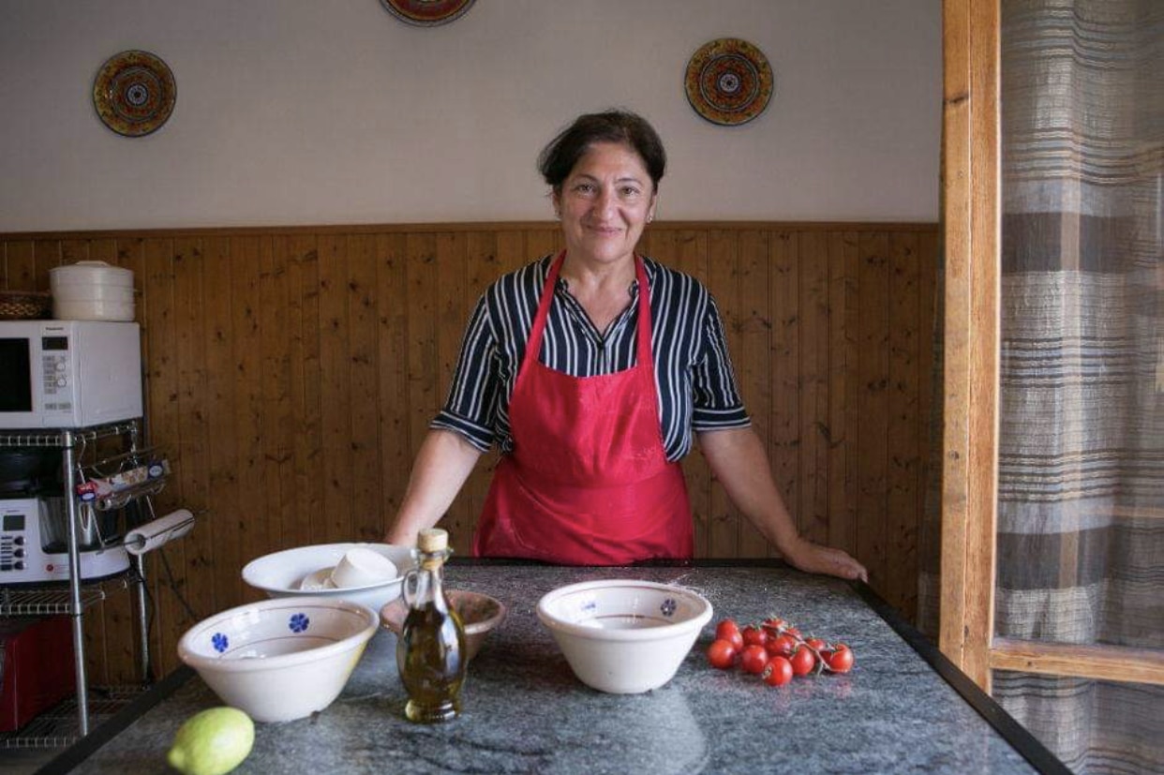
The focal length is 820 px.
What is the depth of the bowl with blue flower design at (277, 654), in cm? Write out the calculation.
Edges: (177, 646), (367, 646)
True span ≈ 20.1 cm
Apparent span = 367 - 177 = 190 px
Distance from the camera = focal length * true span / apparent span = 820 * 20.1 / 190 = 86.7 cm
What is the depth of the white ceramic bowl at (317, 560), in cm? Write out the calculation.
Edges: (242, 567), (401, 589)
True span ≈ 22.5 cm
Apparent span = sqrt((401 - 242)^2 + (589 - 567)^2) = 161 px
Distance from the camera = focal length * true span / apparent span = 820 * 22.5 / 161 = 114.6 cm
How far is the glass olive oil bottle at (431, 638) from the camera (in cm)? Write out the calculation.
Edges: (432, 528), (431, 724)
True span ≈ 20.3 cm
Apparent span = sqrt((432 - 431)^2 + (724 - 528)^2) = 196 px
Distance from the camera = focal length * true span / apparent span = 820 * 20.3 / 196 = 84.9 cm
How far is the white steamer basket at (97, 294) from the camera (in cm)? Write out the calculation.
Edges: (50, 290), (134, 290)
True span ≈ 30.9 cm
Apparent span = 134 - 50 = 84 px
Distance from the camera = focal length * true span / apparent span = 820 * 30.9 / 84 = 301.6 cm
